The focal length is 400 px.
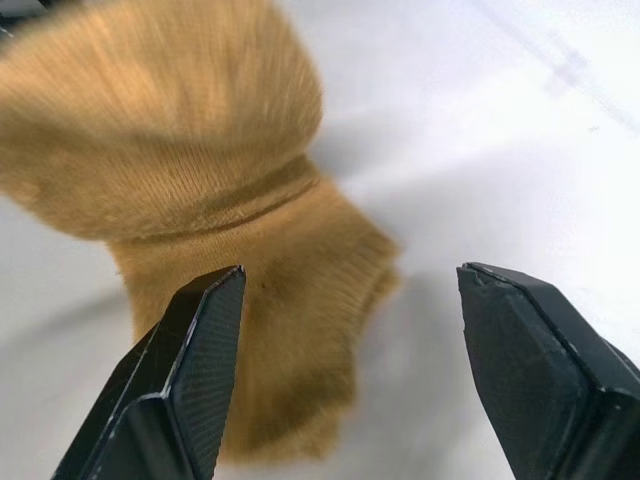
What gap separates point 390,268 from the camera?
13.6cm

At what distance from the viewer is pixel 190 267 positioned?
118 millimetres

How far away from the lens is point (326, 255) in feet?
0.428

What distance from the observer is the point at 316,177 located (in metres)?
0.146

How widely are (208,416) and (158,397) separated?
0.016 m

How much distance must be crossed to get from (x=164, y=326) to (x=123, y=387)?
0.012 m

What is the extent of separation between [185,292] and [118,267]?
0.168 ft

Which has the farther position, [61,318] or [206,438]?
[61,318]

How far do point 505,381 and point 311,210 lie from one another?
8.3 centimetres

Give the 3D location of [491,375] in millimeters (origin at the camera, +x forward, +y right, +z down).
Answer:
(80, 36, 28)

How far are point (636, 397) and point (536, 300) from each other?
0.021 meters

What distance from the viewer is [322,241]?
0.434 ft

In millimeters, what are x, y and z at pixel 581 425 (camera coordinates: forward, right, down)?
(59, 40, 28)

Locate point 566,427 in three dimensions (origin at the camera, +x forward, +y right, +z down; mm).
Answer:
(60, 39, 29)

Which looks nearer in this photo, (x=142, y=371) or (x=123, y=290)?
(x=142, y=371)

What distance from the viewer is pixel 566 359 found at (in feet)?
0.204

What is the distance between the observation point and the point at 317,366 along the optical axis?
0.115m

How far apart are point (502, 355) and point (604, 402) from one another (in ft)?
0.066

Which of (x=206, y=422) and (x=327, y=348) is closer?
(x=206, y=422)

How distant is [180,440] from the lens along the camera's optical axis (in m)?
0.061

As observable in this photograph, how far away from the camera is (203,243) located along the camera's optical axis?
12.1 cm
